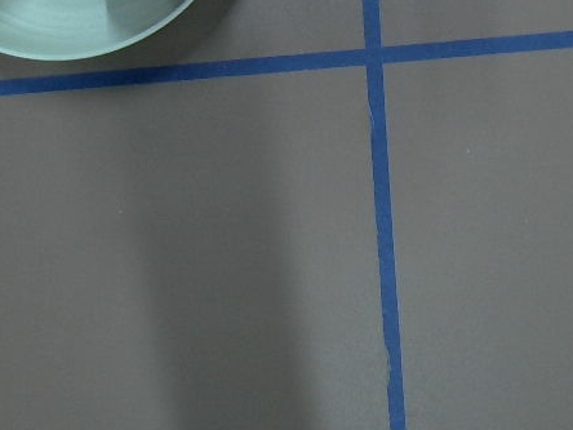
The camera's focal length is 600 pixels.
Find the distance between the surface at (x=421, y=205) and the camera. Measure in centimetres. approximately 36.7 centimeters
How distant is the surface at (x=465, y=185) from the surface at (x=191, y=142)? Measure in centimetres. approximately 17.4 centimeters
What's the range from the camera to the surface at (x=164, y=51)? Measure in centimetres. approximately 37.5 centimeters
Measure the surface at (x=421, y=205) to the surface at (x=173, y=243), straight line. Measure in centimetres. approximately 16.0 centimeters
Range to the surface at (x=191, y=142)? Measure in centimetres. approximately 38.0 centimeters
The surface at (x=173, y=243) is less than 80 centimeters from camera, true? yes
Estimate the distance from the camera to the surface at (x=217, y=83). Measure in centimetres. approximately 37.3 centimeters
